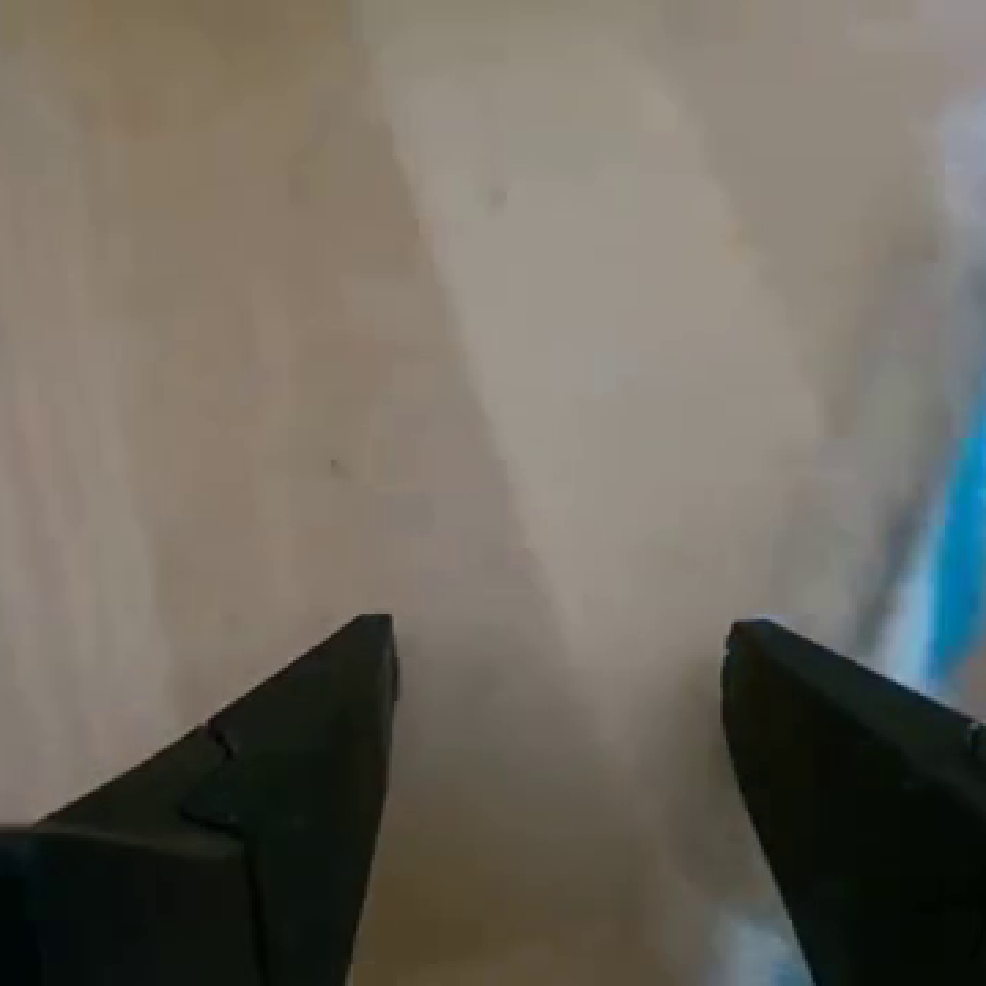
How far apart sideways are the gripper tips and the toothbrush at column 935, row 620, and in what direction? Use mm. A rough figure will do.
48 to the right
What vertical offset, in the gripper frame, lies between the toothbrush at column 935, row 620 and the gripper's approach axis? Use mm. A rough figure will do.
3 up
